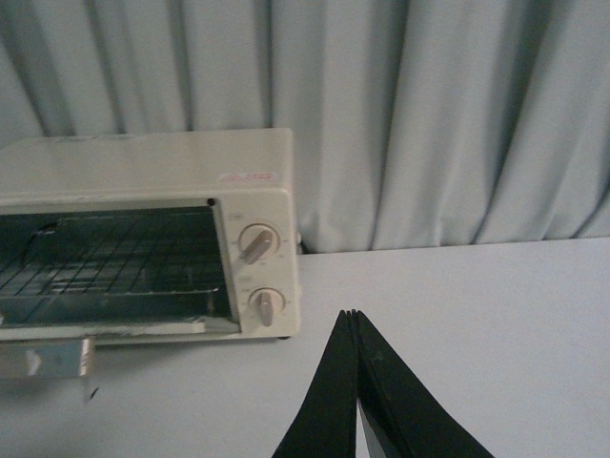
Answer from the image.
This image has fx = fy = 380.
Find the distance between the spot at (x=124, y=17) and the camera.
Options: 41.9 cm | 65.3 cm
41.9 cm

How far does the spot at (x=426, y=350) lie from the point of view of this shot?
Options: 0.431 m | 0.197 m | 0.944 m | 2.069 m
0.431 m

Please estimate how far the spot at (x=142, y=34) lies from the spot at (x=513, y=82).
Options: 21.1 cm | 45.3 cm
45.3 cm

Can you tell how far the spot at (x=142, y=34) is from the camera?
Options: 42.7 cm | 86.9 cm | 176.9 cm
42.7 cm

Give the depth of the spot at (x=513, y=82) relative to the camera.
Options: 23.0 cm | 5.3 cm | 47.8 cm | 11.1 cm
47.8 cm

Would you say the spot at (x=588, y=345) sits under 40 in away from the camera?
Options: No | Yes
Yes

